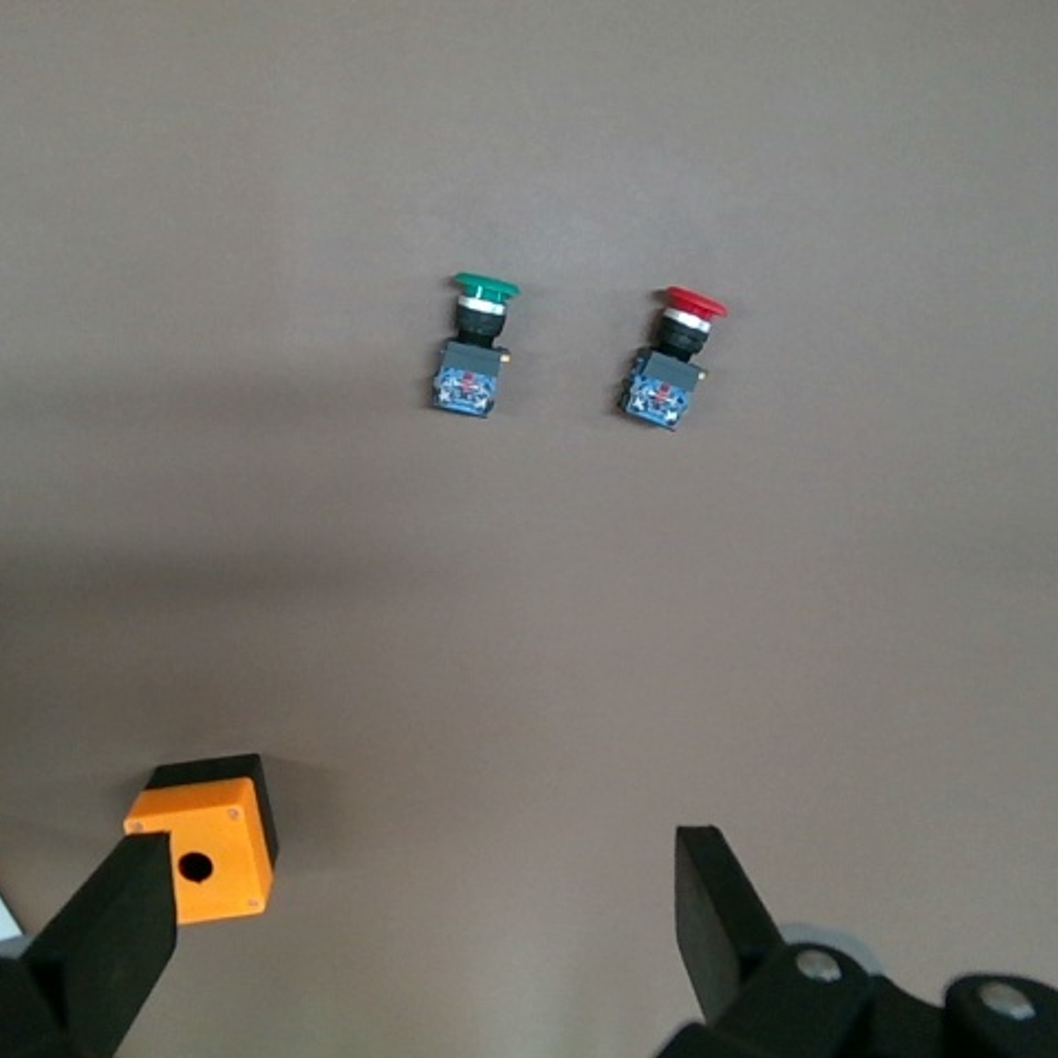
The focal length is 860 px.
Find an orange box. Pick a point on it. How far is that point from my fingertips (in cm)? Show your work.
Where the fingertips would meet: at (425, 843), depth ≈ 16.4 cm
Orange box: at (203, 803), depth ≈ 51.3 cm
Forward = object depth − fingertip depth = 51.3 − 16.4 = 34.9 cm
Right of the fingertips ≈ -15.7 cm
Down from the fingertips ≈ 10.4 cm
Total distance = √(forward² + right² + down²) = √(34.9² + (-15.7)² + 10.4²) = 39.7 cm
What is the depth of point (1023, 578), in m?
0.57
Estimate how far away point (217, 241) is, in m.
0.49
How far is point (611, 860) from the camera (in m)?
0.61
